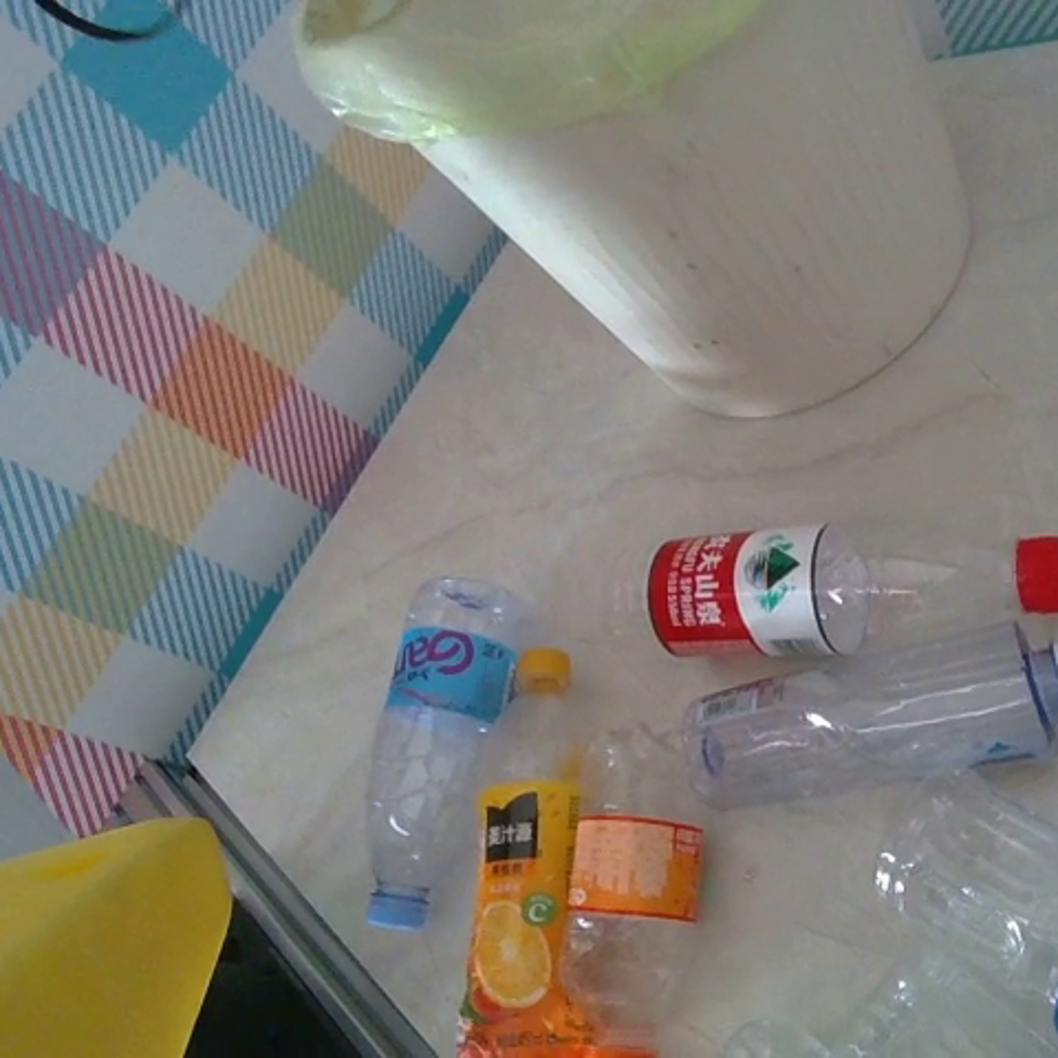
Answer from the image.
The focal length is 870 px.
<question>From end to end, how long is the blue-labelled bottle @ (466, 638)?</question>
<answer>19.7 centimeters</answer>
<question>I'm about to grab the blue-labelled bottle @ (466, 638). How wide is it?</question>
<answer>6.2 centimeters</answer>
